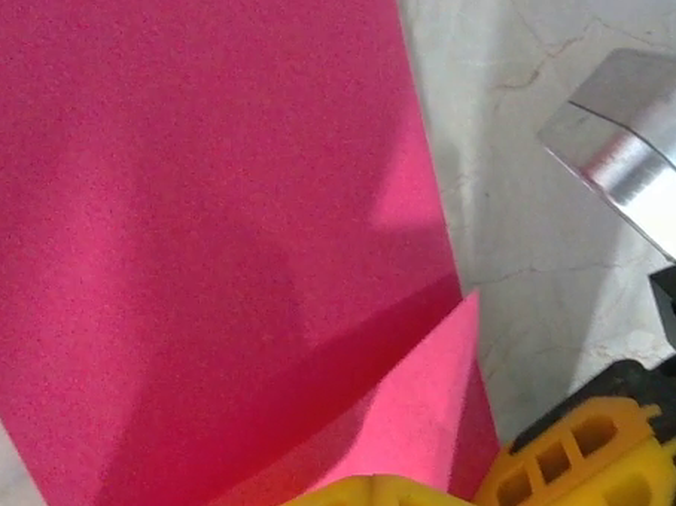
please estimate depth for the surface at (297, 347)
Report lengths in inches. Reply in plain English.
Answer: The surface at (297, 347) has a depth from the camera of 4.4 inches.
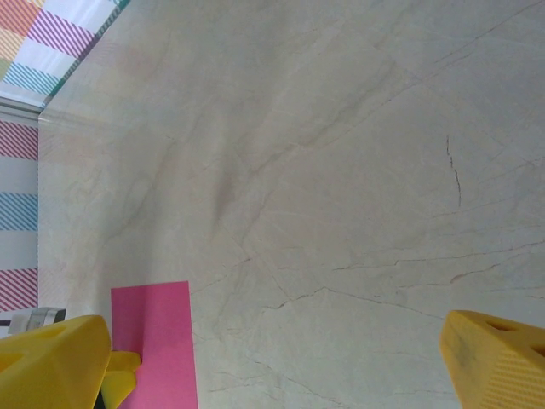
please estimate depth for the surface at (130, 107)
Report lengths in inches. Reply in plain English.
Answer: The surface at (130, 107) has a depth from the camera of 19.2 inches.
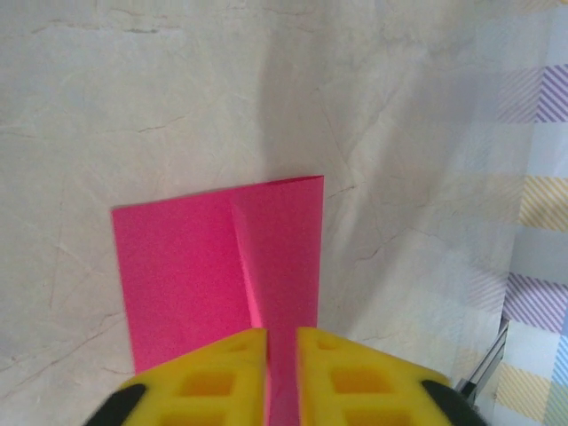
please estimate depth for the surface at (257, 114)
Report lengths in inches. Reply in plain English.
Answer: The surface at (257, 114) has a depth from the camera of 5.3 inches.
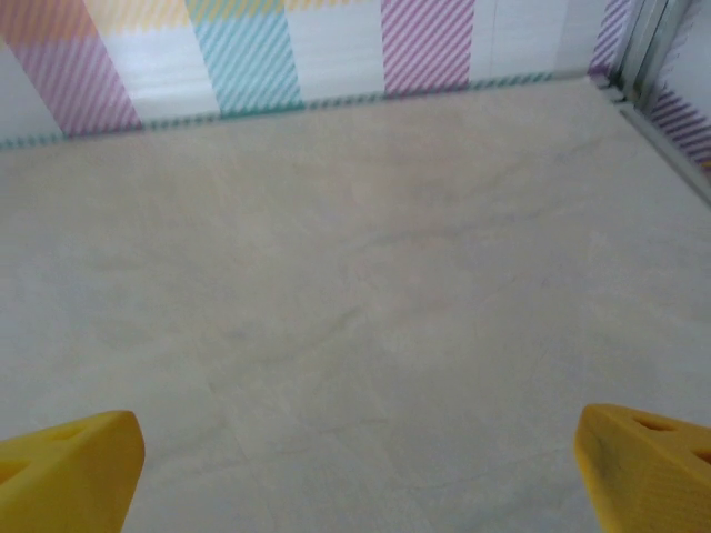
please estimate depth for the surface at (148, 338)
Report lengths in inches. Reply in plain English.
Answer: The surface at (148, 338) has a depth from the camera of 10.3 inches.
